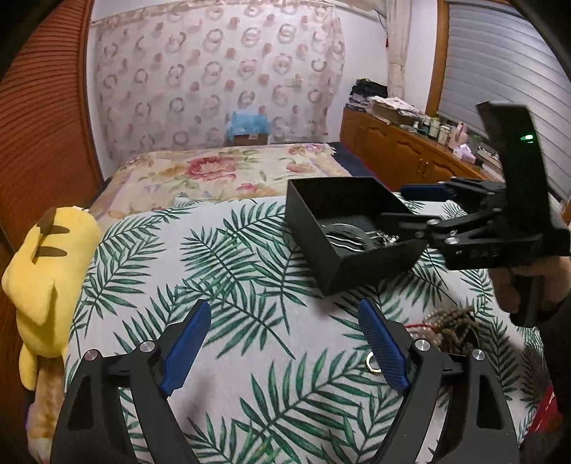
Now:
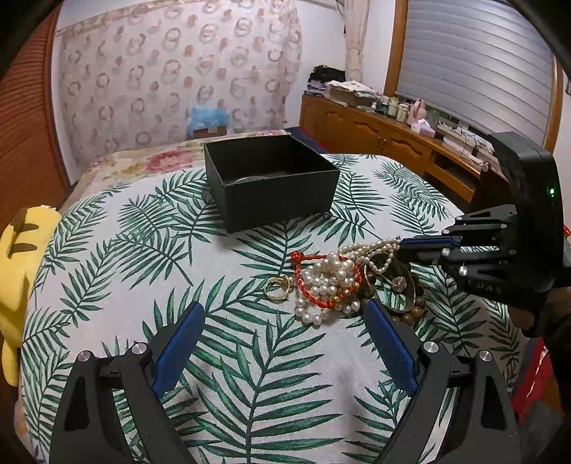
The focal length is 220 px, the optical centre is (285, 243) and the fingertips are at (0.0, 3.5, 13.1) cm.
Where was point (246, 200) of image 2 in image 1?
[354, 268]
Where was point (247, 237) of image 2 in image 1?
[344, 301]
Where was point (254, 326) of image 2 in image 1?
[359, 399]
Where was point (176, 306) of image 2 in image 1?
[279, 382]
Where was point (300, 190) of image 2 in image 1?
[399, 256]
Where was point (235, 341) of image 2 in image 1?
[341, 414]
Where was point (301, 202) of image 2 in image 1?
[396, 266]
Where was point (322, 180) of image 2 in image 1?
[418, 246]
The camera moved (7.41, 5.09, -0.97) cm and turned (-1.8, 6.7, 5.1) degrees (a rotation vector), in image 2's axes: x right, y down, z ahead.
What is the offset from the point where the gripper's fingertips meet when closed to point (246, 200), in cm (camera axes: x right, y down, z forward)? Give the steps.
In image 1: (354, 268)
Lens distortion: small
Corrected for the turn = (354, 268) rotated by (1.8, -6.7, -5.1) degrees = (328, 255)
Parallax in x = 328 - 246 = 82 px
Pixels from centre = 328 - 285 = 43 px
Depth = (focal length × move right - pixels from centre × move ahead) / parallax = (220 × 7.41 - 43 × (-0.97)) / 82 = (1630.2 - (-41.71)) / 82 = 1671.91 / 82 = 20.4 cm
Right of the camera = (x - centre x) × depth / focal length = (246 - 285) × 20.4 / 220 = -3.6 cm
Down from the camera = (y - centre y) × depth / focal length = (200 - 243) × 20.4 / 220 = -4.0 cm
From the fingertips = (right, down, depth) - fingertips = (-3.6, -4.0, 20.4) - (0.0, 3.5, 13.1) = (-3.6, -7.5, 7.3) cm
Between the fingers? no
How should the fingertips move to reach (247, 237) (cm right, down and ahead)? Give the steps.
In image 1: (344, 301)
Lens distortion: small
Corrected for the turn = (344, 301) rotated by (1.8, -6.7, -5.1) degrees = (321, 288)
Parallax in x = 321 - 247 = 74 px
Pixels from centre = 321 - 285 = 36 px
Depth = (focal length × move right - pixels from centre × move ahead) / parallax = (220 × 7.41 - 36 × (-0.97)) / 74 = (1630.2 - (-34.92)) / 74 = 1665.12 / 74 = 22.5 cm
Right of the camera = (x - centre x) × depth / focal length = (247 - 285) × 22.5 / 220 = -3.9 cm
Down from the camera = (y - centre y) × depth / focal length = (237 - 243) × 22.5 / 220 = -0.6 cm
From the fingertips = (right, down, depth) - fingertips = (-3.9, -0.6, 22.5) - (0.0, 3.5, 13.1) = (-3.9, -4.1, 9.4) cm
Between the fingers? no
